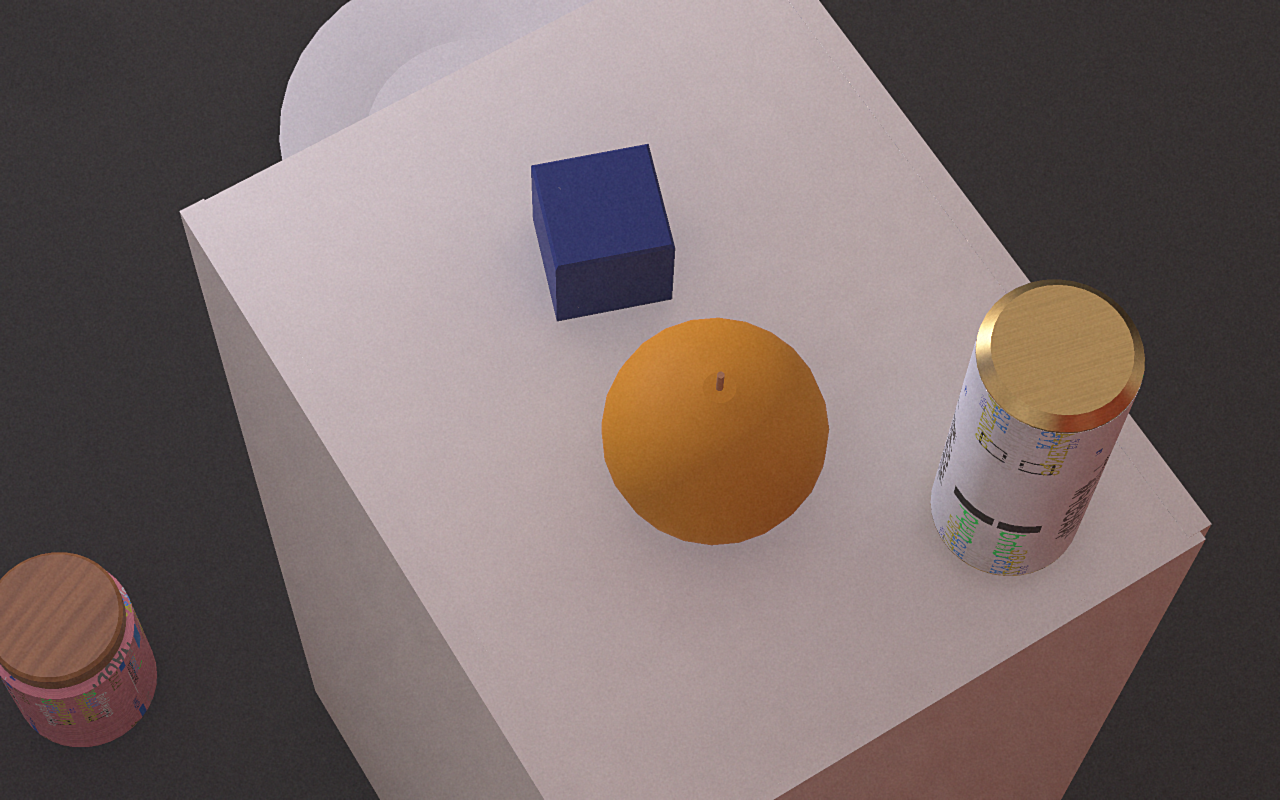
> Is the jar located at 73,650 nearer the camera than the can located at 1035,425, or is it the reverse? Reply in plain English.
Closer: the can
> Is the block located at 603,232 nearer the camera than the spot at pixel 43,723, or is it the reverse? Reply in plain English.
Closer: the block located at 603,232
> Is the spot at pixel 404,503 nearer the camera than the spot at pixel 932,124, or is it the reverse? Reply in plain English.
Closer: the spot at pixel 404,503
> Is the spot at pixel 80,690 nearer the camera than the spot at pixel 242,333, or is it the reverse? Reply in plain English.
Closer: the spot at pixel 242,333
